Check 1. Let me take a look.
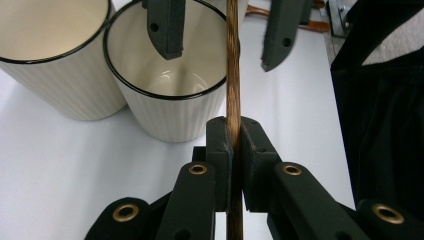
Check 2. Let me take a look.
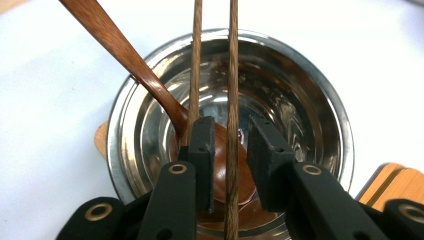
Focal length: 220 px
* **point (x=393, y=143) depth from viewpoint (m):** 0.177
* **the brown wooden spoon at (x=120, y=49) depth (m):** 0.119
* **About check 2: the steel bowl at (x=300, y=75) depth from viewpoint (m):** 0.140
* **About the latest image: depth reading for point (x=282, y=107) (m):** 0.155
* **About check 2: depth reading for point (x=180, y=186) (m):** 0.061
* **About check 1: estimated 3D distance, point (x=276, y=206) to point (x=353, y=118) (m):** 0.336
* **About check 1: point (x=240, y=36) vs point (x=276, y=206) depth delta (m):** 0.210
